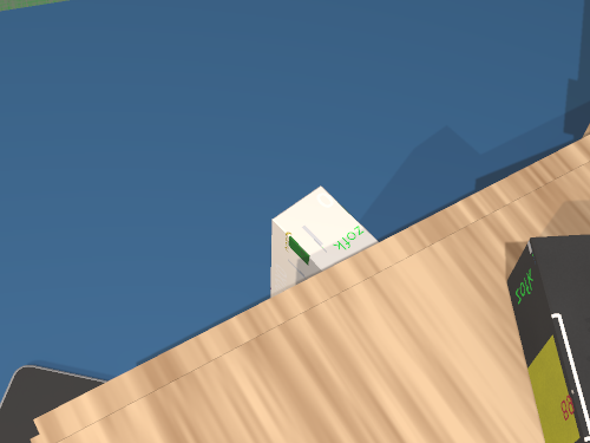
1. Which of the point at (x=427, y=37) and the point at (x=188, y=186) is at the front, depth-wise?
The point at (x=188, y=186)
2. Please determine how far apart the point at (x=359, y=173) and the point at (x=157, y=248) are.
Roughly 18.5 centimetres
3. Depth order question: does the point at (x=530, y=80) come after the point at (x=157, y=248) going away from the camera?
Yep
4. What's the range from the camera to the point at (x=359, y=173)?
Roughly 70.4 centimetres
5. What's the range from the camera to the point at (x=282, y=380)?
Roughly 29.9 centimetres
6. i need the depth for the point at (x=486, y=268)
Roughly 32.7 centimetres
